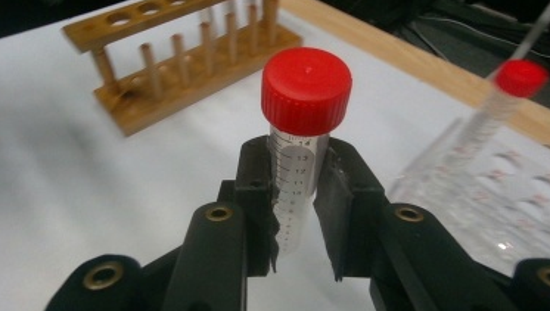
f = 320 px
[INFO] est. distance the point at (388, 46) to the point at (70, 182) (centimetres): 42.4
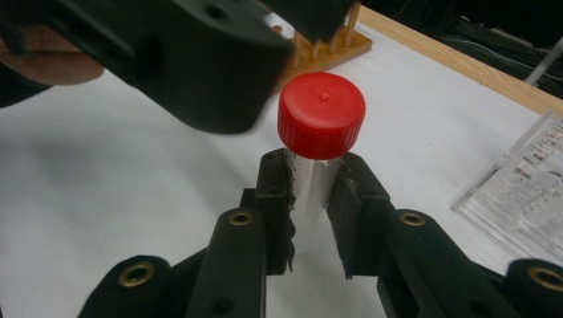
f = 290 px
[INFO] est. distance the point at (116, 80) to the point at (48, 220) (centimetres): 18.1
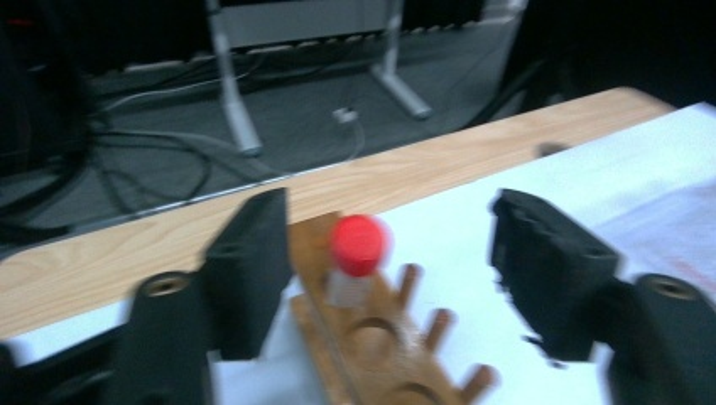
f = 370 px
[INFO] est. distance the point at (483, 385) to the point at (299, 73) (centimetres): 187.4
